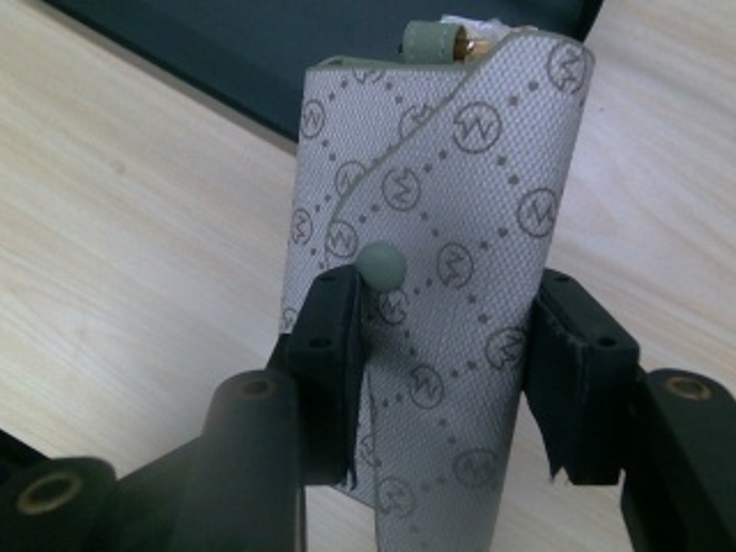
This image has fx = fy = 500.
Looking through the camera, the grey pouch at 449,173 is about 8.6 cm away.
The pale green snap stud at 382,265 has a depth from the camera of 9.4 cm.
Point 537,477 is at a depth of 22.9 cm.
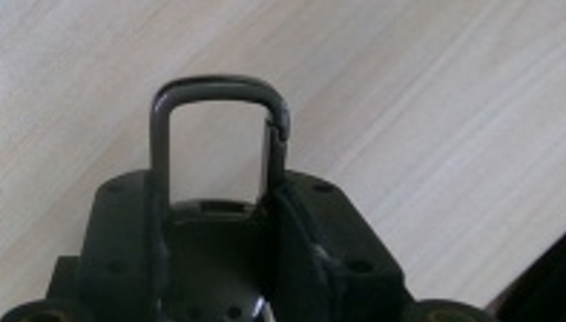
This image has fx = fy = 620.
Looking through the camera, point 389,27 is about 22.1 cm away.
Point 87,113 has a depth from the camera of 19.5 cm.
Point 317,84 is at a depth of 21.8 cm.
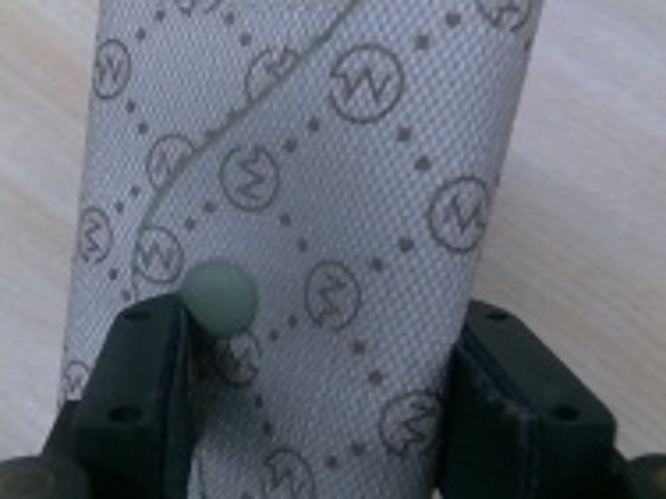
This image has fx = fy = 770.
Looking through the camera, the grey monogrammed pouch at 306,242 is about 9.1 cm away.
Point 203,291 has a depth from the camera of 9.4 cm.
Point 217,175 is at a depth of 9.3 cm.
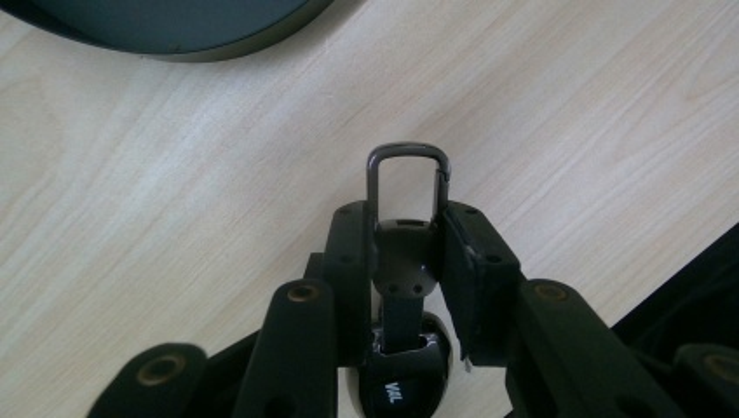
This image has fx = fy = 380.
Looking through the camera, point 727,133 is about 16.9 cm away.
Point 145,208 has a depth from the camera of 15.0 cm.
Point 49,281 is at a depth of 15.4 cm.
